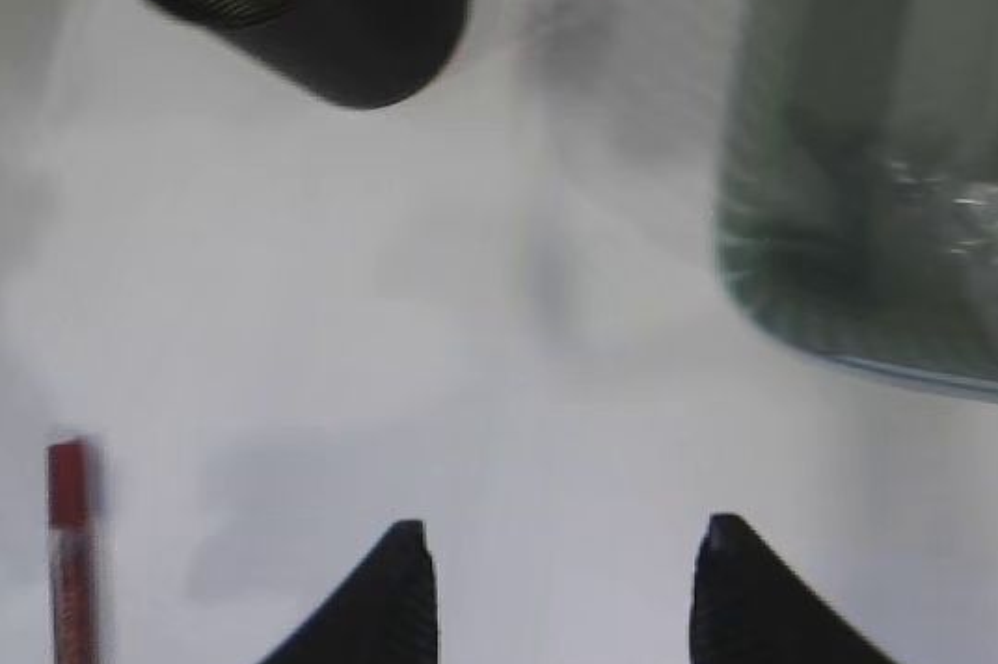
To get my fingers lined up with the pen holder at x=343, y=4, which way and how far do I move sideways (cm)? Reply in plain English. With respect to the gripper tips, the lateral displacement of the pen holder at x=343, y=4 is 5.9 centimetres to the left.
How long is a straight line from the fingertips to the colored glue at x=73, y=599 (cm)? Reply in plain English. The gap from the gripper tips to the colored glue at x=73, y=599 is around 32.6 centimetres.
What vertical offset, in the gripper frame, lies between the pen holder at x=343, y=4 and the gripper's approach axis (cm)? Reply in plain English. The up/down offset of the pen holder at x=343, y=4 from the tool axis, in the end effector's frame, is 5.4 centimetres up.
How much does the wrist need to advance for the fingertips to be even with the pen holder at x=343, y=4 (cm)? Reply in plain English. Looking down the gripper's axis, the fingertips are behind the pen holder at x=343, y=4 by 18.9 centimetres.
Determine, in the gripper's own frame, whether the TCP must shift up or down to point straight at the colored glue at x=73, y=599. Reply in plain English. In the gripper frame, pointing straight at the colored glue at x=73, y=599 requires the gripper to move down.
